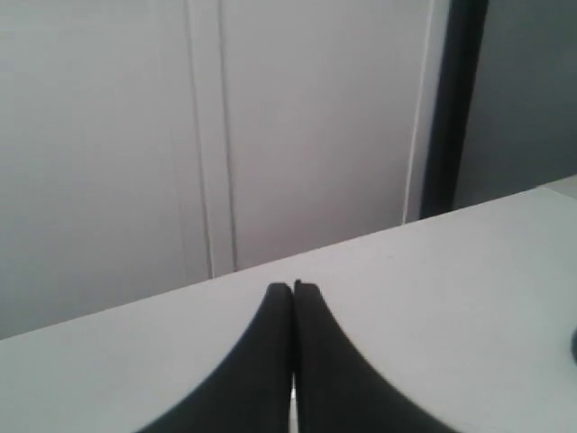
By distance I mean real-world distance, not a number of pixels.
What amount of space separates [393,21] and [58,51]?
2.276 ft

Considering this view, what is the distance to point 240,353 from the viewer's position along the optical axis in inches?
3.23

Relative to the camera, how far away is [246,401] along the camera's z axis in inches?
2.61

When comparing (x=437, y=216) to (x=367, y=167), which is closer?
(x=437, y=216)

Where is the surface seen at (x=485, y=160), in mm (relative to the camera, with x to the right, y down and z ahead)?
(552, -101, 1243)

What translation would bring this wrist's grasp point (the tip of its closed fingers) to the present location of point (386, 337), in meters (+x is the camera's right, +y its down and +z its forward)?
(0.112, 0.130, 0.389)

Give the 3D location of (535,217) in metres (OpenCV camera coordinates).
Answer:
(0.421, 0.036, 0.759)

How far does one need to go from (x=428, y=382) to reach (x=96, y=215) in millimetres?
646

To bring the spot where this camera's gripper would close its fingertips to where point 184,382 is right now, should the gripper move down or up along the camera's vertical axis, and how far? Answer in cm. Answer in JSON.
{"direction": "down", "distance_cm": 16.0}

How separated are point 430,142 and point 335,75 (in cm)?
38.2

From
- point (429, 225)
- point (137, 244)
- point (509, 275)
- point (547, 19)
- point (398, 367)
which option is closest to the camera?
point (398, 367)

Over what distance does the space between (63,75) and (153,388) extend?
533 mm

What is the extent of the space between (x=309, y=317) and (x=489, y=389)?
1.414 feet

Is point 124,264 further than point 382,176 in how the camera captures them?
No

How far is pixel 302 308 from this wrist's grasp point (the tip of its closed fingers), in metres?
0.021

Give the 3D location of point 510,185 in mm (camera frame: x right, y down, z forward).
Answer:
(606, -30, 1213)

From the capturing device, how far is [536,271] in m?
0.618

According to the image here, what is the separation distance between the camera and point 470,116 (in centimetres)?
122.9

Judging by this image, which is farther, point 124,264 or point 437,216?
point 124,264

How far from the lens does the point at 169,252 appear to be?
931 mm

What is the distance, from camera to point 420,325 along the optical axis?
20.66 inches

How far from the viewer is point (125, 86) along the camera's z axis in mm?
783

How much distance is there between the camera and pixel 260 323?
0.093 meters

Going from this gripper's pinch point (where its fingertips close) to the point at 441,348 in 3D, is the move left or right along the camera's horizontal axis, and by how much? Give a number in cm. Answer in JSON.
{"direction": "right", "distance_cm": 16.8}

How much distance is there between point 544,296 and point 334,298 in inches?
10.51

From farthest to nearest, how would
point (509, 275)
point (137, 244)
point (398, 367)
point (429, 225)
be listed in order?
point (137, 244), point (429, 225), point (509, 275), point (398, 367)

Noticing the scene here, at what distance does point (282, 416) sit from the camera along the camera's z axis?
0.211 feet
